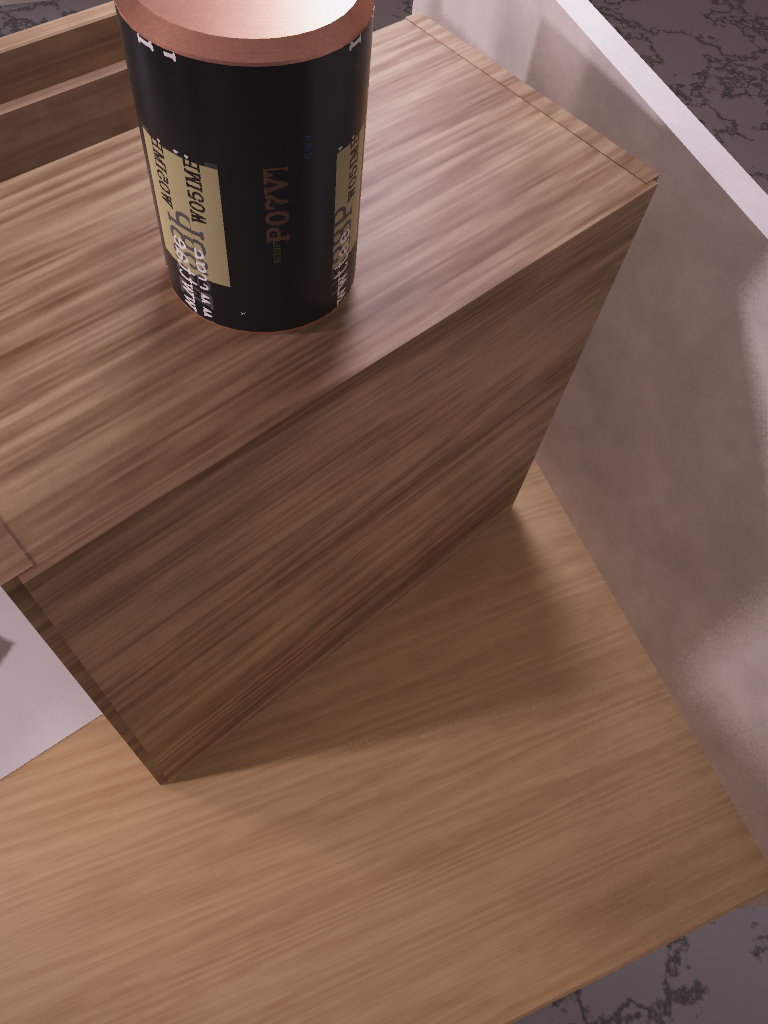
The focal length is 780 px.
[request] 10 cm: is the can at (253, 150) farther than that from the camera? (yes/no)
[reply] Yes
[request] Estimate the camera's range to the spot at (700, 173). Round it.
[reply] ~40 cm
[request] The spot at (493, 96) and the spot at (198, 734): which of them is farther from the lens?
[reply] The spot at (198, 734)
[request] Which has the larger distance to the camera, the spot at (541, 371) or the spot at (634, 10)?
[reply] The spot at (634, 10)
